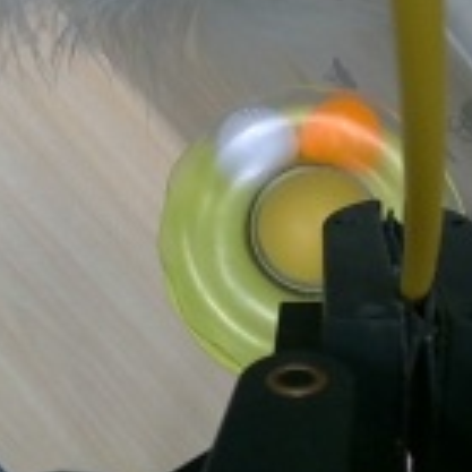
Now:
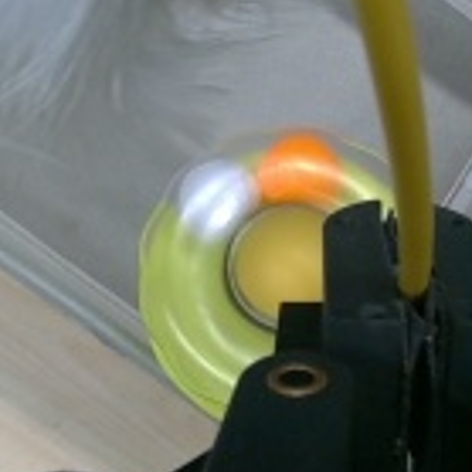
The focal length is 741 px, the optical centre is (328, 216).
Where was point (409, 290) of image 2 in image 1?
on the gripper
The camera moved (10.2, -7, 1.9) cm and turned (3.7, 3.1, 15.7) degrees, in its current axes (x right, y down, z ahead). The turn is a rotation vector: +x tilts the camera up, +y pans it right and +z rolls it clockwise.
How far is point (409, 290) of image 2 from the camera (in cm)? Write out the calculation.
In image 1: it moves with the camera, so can't triangulate
Depth by eye: about 9.1 cm
